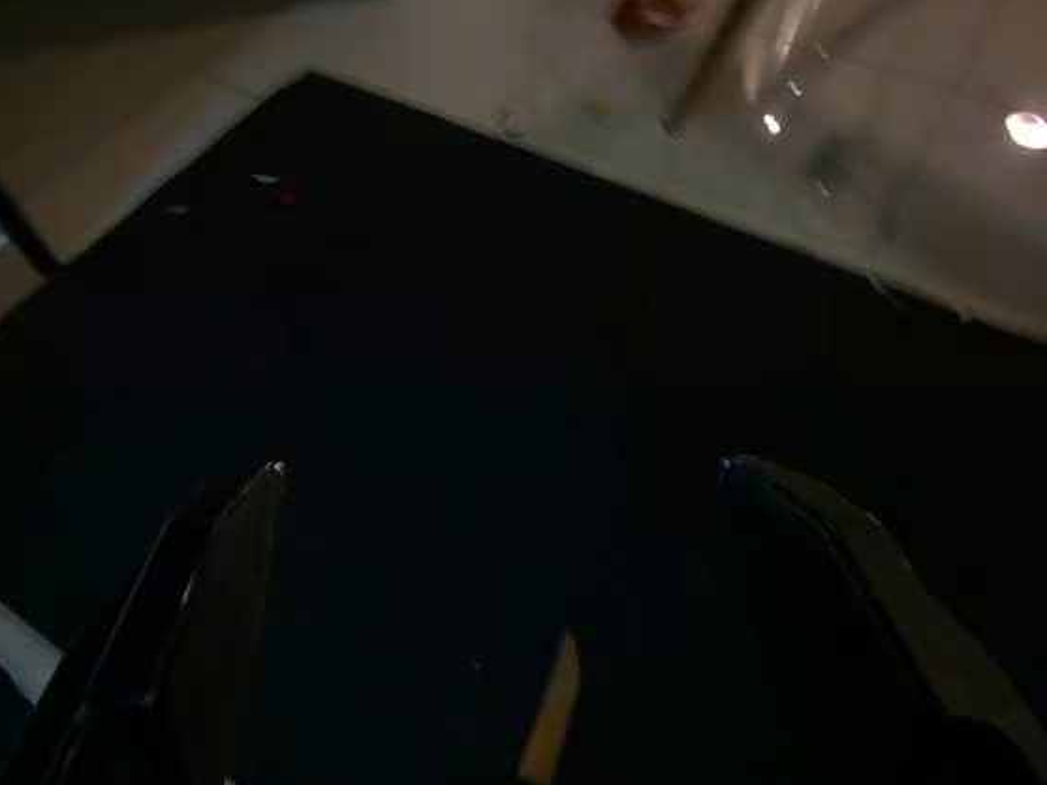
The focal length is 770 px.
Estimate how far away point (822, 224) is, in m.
1.025
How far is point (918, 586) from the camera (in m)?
0.077
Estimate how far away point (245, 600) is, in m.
0.094
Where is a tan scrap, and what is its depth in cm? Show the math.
Position in the image: (551, 731)
Opposite edges: (531, 784), (578, 649)
Size in the image = sqrt((578 - 531)^2 + (784 - 649)^2) = 143 px
True size: about 12.8 cm
Distance = focal length * true size / size in the image = 770 * 12.8 / 143 = 68.9 cm
